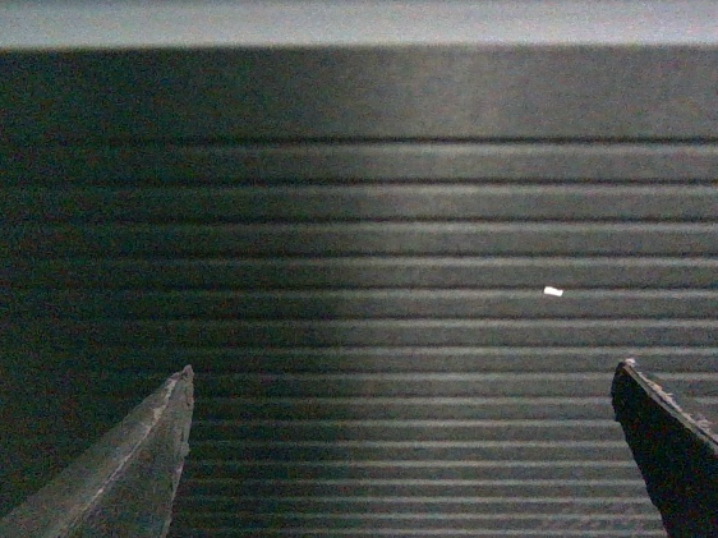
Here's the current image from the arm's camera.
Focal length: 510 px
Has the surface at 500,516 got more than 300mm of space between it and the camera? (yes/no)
yes
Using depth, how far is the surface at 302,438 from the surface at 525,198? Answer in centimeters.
about 22.6cm
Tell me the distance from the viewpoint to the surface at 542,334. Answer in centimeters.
about 32.5cm
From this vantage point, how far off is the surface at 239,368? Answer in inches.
about 13.1in
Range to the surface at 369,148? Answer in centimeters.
about 26.3cm
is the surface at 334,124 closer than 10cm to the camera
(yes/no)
no
